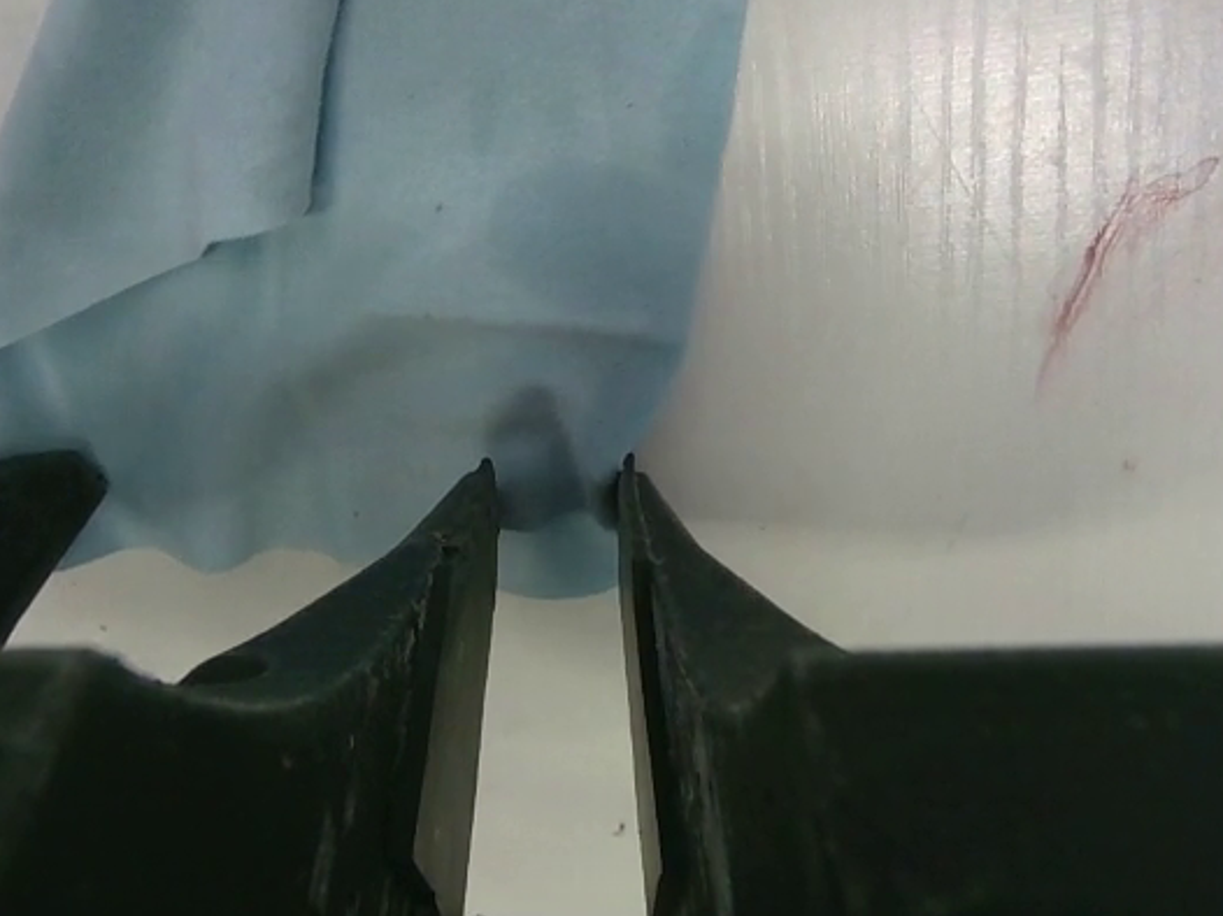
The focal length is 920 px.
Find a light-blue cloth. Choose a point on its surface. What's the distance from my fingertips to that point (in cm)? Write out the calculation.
Where the fingertips would meet: at (557, 497), depth ≈ 14.9 cm
Light-blue cloth: at (338, 222), depth ≈ 13.4 cm
Forward = object depth - fingertip depth = 13.4 - 14.9 = -1.5 cm
Right of the fingertips ≈ -3.2 cm
Down from the fingertips ≈ -4.2 cm
Total distance = sqrt(forward^2 + right^2 + down^2) = sqrt((-1.5)^2 + (-3.2)^2 + (-4.2)^2) = 5.5 cm
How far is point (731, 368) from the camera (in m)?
0.137
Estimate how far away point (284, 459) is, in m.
0.157
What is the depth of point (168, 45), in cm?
12.4
